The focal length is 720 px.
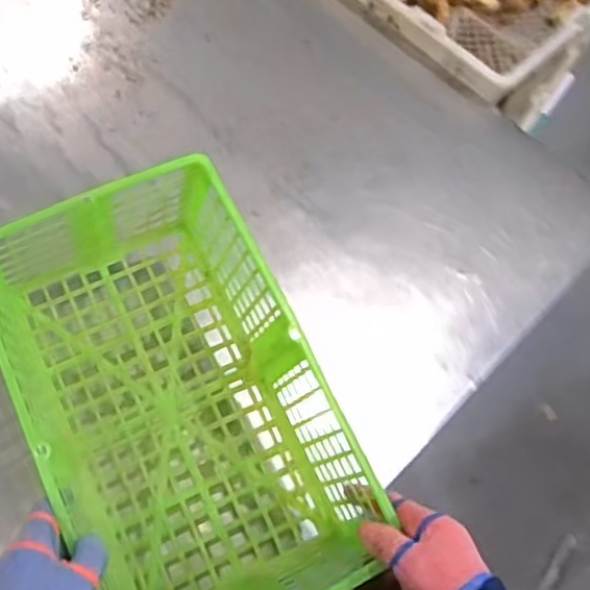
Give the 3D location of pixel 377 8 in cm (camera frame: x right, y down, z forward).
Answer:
(9.4, -35.0, 88.3)

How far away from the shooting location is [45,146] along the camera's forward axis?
2.387 ft

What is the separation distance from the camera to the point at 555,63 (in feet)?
3.581

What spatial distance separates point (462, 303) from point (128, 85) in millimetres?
426

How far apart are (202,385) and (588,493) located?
1.061 m

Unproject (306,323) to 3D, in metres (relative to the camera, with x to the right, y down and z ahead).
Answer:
(0.005, 0.027, 0.732)

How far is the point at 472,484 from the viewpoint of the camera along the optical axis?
4.788 ft

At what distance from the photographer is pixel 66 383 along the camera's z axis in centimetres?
60.5

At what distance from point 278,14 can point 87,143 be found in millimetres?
295

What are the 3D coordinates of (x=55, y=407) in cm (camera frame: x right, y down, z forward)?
(-20.7, 9.5, 59.3)

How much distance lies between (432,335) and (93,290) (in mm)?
331

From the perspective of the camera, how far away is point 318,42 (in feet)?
2.811

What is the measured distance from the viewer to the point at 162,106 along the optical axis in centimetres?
77.9

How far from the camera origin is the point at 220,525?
1.949 feet

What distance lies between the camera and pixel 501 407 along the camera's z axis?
149.1 centimetres

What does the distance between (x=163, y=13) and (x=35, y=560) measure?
630 millimetres

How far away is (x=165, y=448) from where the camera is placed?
605 mm

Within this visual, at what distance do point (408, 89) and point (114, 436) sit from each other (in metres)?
0.524
